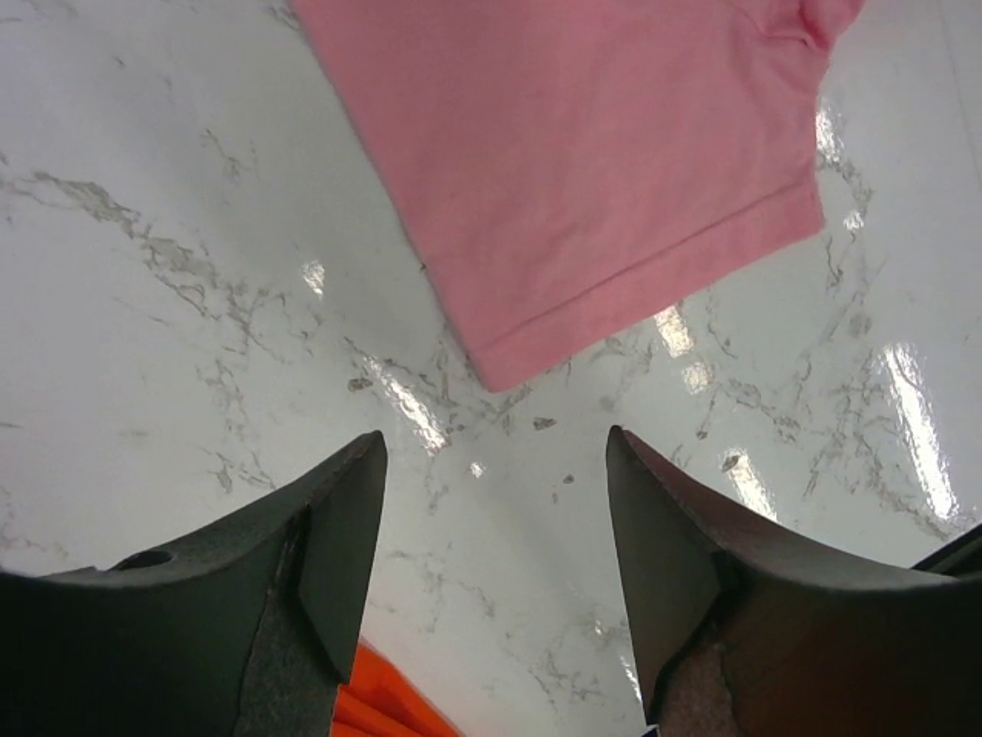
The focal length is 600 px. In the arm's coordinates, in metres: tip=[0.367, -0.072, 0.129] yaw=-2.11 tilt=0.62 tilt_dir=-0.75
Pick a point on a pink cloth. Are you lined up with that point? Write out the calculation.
Pink cloth: pixel (585, 160)
Going straight down, the gripper lands at: (456, 341)
Error right in the picture ≈ 0.054 m
Error up in the picture ≈ 0.075 m
Picture right, in the arm's axes = (cos(yaw), sin(yaw)) = (cos(-2.11), sin(-2.11)) = (-0.513, -0.858)
Picture up, in the arm's axes = (-sin(yaw), cos(yaw)) = (0.858, -0.513)
Move = error right · picture right + error up · picture up = 0.054 · (-0.513, -0.858) + 0.075 · (0.858, -0.513) = (0.037, -0.085) m
Target = tip + move = (0.367, -0.072) + (0.037, -0.085) = (0.404, -0.157) m
Distance to move = √(0.037² + (-0.085)²) = 0.093 m
Lined up (within 0.02 m)? 0.093 ≥ 0.02, so no
